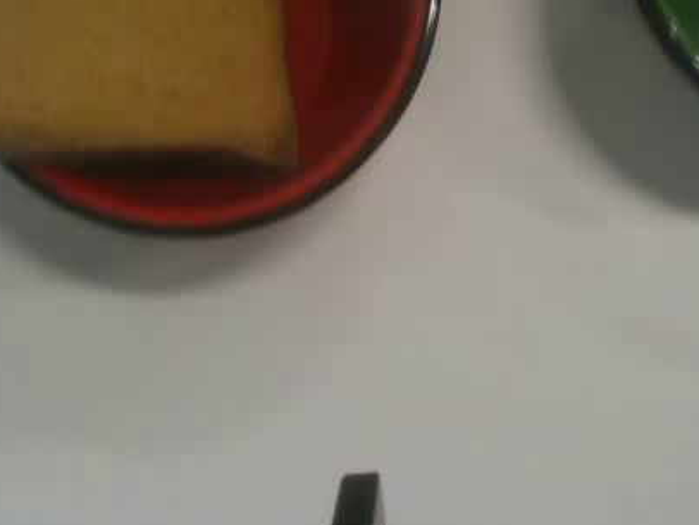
Need depth of the surface at x=315, y=276 from the camera. Roughly is fine.
=> 401 millimeters
Is the surface at x=222, y=193 more distant from the camera than 820 millimeters? Reply YES or NO.
=> NO
am i right that the surface at x=222, y=279 is further from camera than the surface at x=33, y=42
Reply YES or NO.
=> YES
